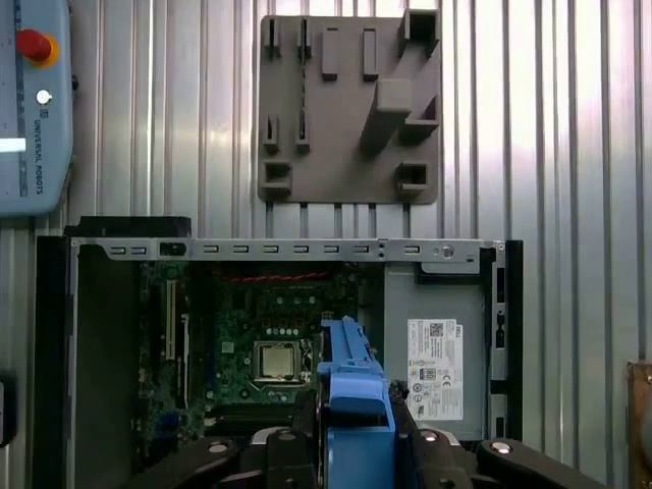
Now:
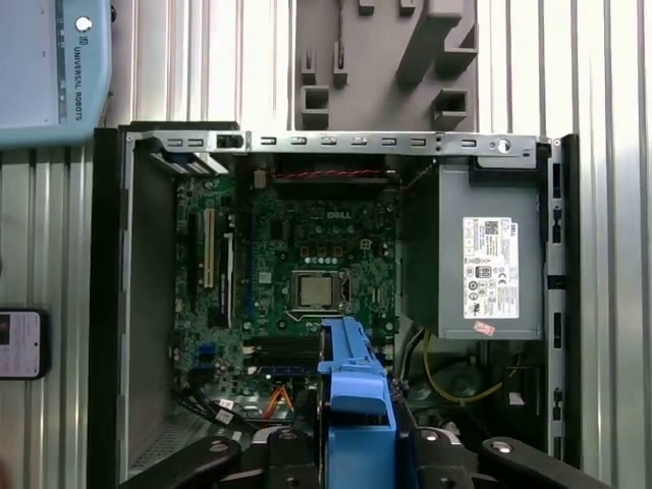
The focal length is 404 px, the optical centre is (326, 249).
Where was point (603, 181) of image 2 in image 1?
[567, 248]
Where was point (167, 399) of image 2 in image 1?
[128, 472]
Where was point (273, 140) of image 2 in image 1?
[215, 248]
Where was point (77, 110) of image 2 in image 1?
[38, 184]
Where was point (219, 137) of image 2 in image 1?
[162, 244]
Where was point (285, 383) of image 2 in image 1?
hidden
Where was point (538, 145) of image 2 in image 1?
[482, 250]
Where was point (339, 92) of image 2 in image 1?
[303, 159]
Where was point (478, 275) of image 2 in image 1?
[422, 377]
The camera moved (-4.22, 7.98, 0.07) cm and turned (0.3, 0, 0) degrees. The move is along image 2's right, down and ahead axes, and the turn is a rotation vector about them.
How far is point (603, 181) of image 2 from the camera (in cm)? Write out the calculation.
In image 1: (567, 248)
Lens distortion: small
Corrected for the turn = (567, 248) rotated by (-0.3, 0, 0) degrees = (567, 250)
Disparity in y = 250 - 181 = 69 px
Pixels from centre = 250 - 249 = 1 px
Depth = (focal length * move down - pixels from centre * move ahead) / disparity = (404 * 7.98 - 1 * 0.07) / 69 = (3223.92 - 0.07) / 69 = 3223.85 / 69 = 46.7 cm
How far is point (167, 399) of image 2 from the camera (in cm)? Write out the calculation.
In image 1: (128, 472)
Lens distortion: small
Corrected for the turn = (128, 472) rotated by (-0.3, 0, 0) degrees = (127, 475)
Disparity in y = 475 - 399 = 76 px
Pixels from centre = 475 - 249 = 226 px
Depth = (focal length * move down - pixels from centre * move ahead) / disparity = (404 * 7.98 - 226 * 0.07) / 76 = (3223.92 - 15.82) / 76 = 3208.1 / 76 = 42.2 cm
